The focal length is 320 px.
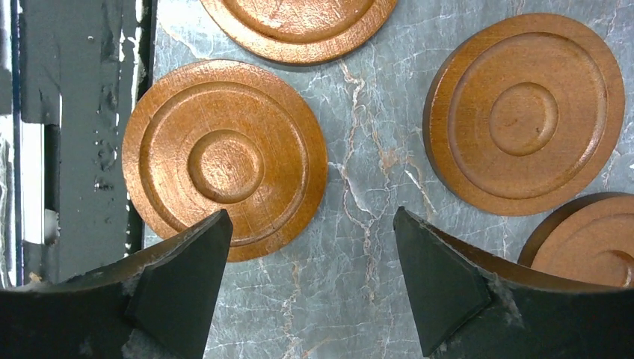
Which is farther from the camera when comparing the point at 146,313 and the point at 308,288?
the point at 308,288

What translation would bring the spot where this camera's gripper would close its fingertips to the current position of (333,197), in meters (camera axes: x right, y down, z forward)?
(0.012, -0.007, 0.041)

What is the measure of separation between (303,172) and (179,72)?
0.081 m

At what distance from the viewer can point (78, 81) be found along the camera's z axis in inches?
6.73

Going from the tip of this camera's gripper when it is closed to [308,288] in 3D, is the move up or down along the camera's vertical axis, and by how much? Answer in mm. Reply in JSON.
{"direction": "down", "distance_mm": 50}

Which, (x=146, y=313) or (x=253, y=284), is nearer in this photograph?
(x=146, y=313)

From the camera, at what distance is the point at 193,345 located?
0.334 ft

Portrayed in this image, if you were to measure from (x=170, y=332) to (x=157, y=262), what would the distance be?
0.063 ft

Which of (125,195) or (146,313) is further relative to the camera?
(125,195)

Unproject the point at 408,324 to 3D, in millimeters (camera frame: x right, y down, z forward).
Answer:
(61, 94, 209)

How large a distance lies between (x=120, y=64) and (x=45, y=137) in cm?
5.9

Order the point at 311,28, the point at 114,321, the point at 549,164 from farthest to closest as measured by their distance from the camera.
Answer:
the point at 549,164 → the point at 311,28 → the point at 114,321

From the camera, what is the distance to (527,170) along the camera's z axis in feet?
0.603

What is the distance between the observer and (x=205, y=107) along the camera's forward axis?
0.554 ft

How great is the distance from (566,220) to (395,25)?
151 mm

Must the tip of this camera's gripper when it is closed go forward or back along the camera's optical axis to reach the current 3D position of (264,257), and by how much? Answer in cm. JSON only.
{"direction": "forward", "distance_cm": 4.6}

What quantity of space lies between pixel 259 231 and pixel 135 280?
11.1 centimetres

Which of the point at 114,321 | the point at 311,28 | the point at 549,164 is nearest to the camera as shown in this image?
the point at 114,321

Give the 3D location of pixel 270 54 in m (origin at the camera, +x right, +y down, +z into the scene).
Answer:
(-0.023, -0.064, 0.163)

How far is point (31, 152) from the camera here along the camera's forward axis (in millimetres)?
176

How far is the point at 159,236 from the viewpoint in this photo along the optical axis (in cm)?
17.8

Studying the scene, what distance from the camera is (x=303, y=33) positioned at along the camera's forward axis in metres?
0.163

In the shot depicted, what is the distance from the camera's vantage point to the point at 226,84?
0.167m

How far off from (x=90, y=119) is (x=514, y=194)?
0.241m

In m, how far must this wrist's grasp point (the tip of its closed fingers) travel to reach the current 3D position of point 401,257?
0.043

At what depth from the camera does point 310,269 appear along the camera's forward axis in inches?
7.81

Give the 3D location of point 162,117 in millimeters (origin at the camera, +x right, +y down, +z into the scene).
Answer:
(-80, -33, 168)
